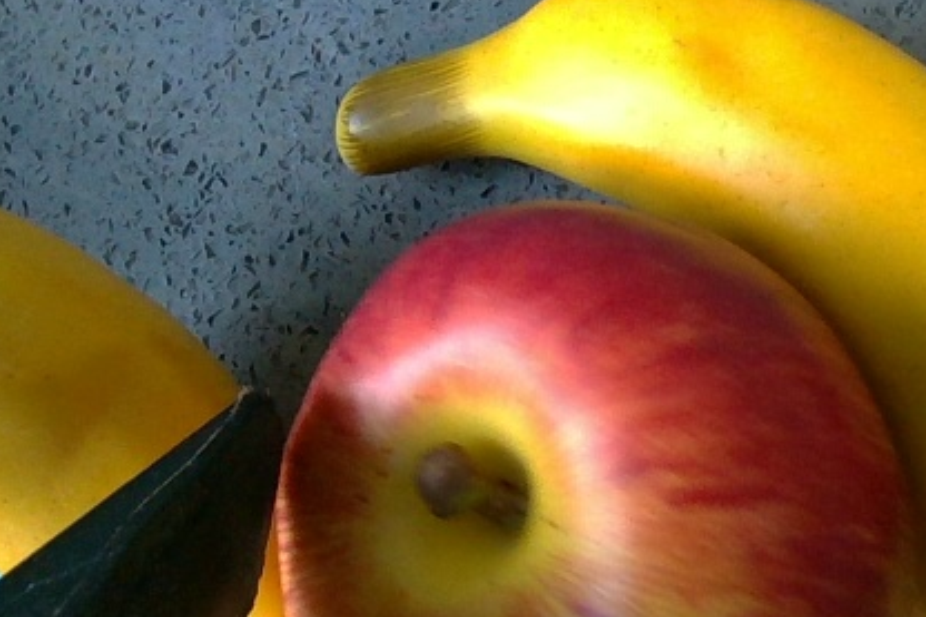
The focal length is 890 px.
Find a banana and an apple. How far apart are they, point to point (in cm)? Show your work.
Banana: at (711, 99), depth ≈ 12.6 cm
Apple: at (595, 500), depth ≈ 8.0 cm
Difference in the image plane ≈ 4.7 cm
Depth difference = 12.6 - 8.0 = 4.6 cm
Total distance = sqrt(difference in the image plane^2 + depth difference^2) = sqrt(4.7^2 + 4.6^2) = 6.6 cm
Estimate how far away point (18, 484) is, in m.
0.112
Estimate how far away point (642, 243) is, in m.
0.093
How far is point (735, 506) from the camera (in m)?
0.078
